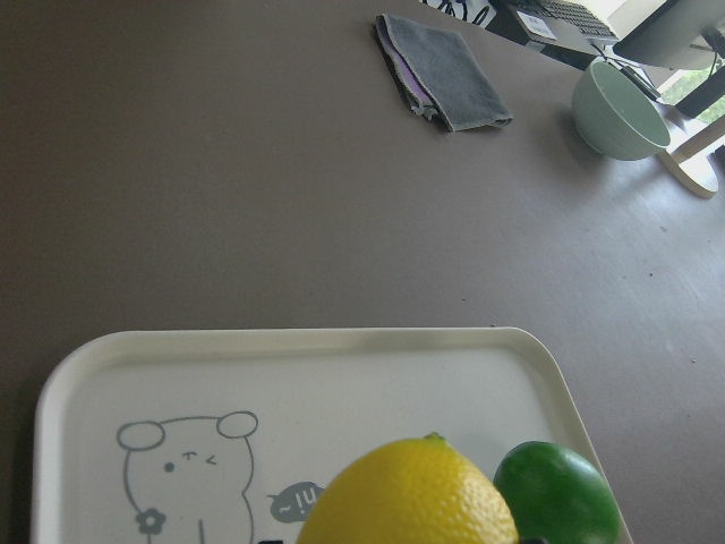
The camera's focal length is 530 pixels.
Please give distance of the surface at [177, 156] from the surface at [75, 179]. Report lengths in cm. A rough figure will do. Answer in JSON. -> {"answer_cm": 6}
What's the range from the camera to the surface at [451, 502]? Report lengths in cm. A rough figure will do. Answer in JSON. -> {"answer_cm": 13}
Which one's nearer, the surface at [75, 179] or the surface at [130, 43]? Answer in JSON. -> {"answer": "surface at [75, 179]"}
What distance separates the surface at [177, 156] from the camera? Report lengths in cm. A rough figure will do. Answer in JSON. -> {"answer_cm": 30}
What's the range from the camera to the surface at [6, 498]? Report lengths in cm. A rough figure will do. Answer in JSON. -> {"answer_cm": 19}
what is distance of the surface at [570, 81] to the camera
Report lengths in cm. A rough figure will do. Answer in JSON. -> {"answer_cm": 71}
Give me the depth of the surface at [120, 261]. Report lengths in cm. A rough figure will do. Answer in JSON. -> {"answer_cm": 25}
